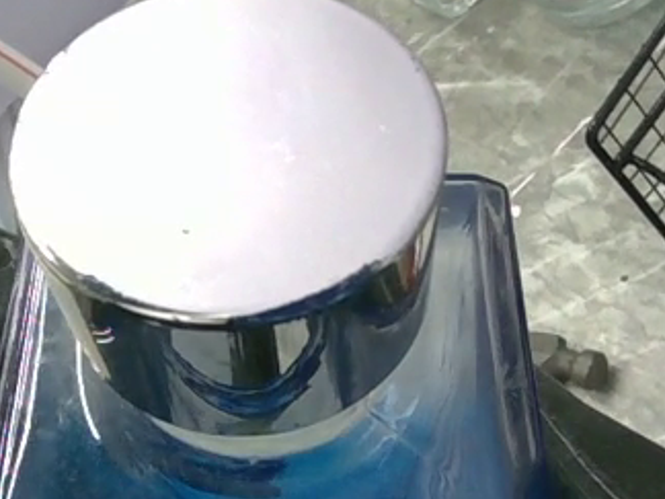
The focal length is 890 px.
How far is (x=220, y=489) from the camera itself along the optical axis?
8.4 centimetres

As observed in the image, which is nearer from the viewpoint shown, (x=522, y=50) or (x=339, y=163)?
(x=339, y=163)

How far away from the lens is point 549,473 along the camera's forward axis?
9.0cm

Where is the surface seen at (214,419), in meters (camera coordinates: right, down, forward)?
(-0.010, 0.015, 0.079)

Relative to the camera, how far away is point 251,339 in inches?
2.62

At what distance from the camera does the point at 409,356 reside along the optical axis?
0.092 metres

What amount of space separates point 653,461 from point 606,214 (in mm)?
357

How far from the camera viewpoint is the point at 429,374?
9.2 centimetres

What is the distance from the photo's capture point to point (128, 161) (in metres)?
0.072

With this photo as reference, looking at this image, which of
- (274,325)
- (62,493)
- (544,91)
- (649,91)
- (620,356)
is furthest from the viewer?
(544,91)

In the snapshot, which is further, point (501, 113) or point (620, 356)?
point (501, 113)

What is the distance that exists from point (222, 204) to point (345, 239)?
0.40 inches

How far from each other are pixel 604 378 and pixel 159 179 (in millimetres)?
355

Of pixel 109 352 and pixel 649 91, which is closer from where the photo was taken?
pixel 109 352

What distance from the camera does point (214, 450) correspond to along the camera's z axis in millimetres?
84

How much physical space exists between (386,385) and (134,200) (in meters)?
0.032

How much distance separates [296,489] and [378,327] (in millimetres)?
20

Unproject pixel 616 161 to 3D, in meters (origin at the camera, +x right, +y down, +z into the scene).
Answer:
(0.090, -0.028, 0.284)

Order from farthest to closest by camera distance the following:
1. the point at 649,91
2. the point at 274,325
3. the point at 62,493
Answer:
the point at 649,91 > the point at 62,493 > the point at 274,325

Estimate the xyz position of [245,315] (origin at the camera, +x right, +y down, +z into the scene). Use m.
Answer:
(-0.006, 0.005, 0.065)

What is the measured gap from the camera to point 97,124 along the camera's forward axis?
0.244 feet

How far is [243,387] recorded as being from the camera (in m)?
0.073

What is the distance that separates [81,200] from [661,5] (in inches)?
17.96
